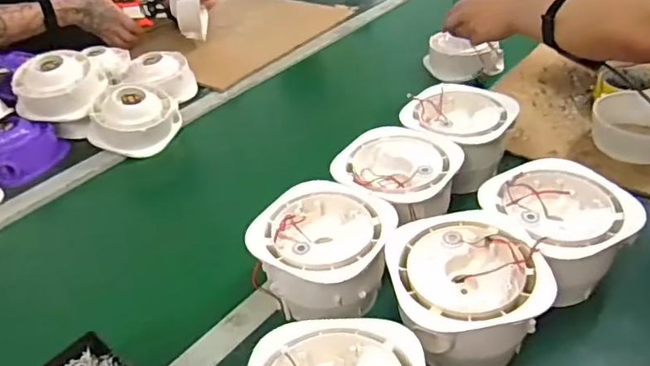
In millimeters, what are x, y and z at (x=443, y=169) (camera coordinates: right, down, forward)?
(138, -15, 628)

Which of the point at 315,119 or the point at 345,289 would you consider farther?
the point at 315,119

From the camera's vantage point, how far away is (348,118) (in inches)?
83.57

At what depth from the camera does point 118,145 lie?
2.905 ft

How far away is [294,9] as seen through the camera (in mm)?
1340

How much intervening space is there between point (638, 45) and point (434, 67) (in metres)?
0.434

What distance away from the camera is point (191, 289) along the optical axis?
1.077 m

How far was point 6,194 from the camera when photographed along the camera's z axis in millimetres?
836

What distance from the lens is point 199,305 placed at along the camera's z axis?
1.082 metres

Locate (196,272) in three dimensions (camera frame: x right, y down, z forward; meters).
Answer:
(-0.259, 0.181, 1.082)

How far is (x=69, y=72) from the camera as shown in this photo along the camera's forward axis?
3.003 feet

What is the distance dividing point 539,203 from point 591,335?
0.140 meters

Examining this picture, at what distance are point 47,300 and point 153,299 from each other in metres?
0.186

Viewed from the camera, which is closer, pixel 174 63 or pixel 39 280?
pixel 39 280

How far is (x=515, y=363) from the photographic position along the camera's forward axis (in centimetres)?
52.1

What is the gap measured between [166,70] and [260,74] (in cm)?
19.4

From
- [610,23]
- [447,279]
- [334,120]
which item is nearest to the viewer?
[447,279]

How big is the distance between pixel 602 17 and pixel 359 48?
1.296 metres

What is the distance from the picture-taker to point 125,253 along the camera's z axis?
1013 millimetres

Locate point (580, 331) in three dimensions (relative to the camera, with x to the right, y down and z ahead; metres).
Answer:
(0.255, 0.148, 0.534)

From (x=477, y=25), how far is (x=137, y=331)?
0.829 m

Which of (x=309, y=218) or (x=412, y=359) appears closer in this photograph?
(x=412, y=359)

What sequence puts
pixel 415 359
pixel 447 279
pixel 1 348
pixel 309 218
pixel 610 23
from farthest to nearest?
pixel 1 348 → pixel 610 23 → pixel 309 218 → pixel 447 279 → pixel 415 359
